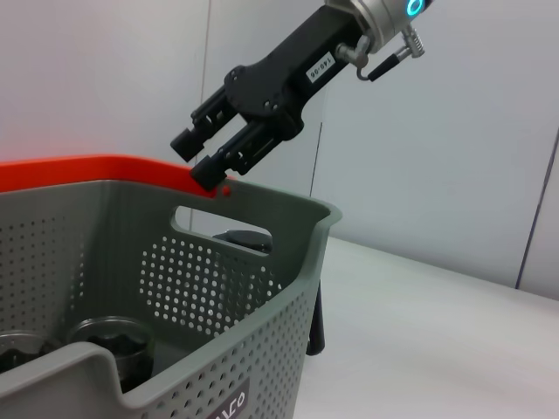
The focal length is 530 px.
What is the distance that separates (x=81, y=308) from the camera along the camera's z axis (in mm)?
524

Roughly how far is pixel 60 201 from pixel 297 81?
0.235 metres

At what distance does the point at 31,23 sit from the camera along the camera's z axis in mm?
431

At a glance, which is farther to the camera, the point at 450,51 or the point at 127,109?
the point at 450,51

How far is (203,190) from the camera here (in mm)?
500

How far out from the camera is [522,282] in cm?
86.3

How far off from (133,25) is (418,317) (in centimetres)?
49.1

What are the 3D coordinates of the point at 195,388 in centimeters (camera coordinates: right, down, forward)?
(-3.9, 8.7, 26.7)

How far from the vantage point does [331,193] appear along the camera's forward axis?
39.64 inches

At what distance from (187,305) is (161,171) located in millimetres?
134

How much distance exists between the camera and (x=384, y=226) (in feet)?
3.166

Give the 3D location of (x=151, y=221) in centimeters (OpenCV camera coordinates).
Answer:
(-12.0, 0.8, 52.4)

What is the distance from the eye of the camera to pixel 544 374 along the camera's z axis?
1.975ft

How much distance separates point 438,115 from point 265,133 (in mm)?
544

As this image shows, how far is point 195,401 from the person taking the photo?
0.889 feet

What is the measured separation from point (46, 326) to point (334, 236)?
62.4 cm

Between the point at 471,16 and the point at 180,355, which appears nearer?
the point at 180,355

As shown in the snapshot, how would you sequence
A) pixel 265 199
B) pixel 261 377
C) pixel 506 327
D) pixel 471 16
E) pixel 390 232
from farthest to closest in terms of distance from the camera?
pixel 390 232 → pixel 471 16 → pixel 506 327 → pixel 265 199 → pixel 261 377

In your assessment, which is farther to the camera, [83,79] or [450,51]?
[450,51]

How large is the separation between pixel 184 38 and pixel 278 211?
0.254m

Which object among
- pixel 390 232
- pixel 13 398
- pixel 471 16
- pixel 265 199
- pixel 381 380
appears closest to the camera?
pixel 13 398

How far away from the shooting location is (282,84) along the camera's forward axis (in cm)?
41.3

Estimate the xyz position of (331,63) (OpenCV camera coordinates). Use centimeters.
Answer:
(4.5, -11.7, 41.5)
